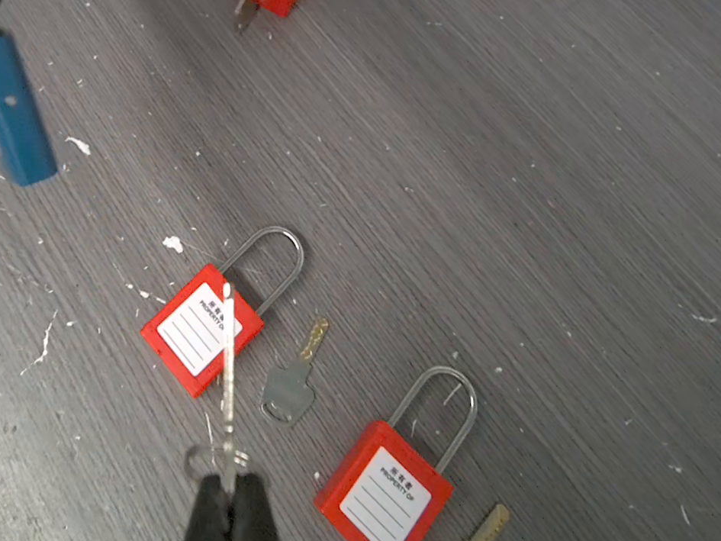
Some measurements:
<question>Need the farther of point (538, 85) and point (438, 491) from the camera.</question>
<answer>Point (538, 85)</answer>
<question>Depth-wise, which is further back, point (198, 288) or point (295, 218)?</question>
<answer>Point (295, 218)</answer>
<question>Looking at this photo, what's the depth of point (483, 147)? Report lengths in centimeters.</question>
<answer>About 31.0 centimeters</answer>
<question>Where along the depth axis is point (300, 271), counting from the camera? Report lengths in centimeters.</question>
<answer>About 26.4 centimeters</answer>
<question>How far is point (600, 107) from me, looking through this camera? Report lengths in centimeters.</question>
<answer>About 33.5 centimeters</answer>
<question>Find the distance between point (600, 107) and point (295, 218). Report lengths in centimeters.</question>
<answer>About 19.2 centimeters</answer>
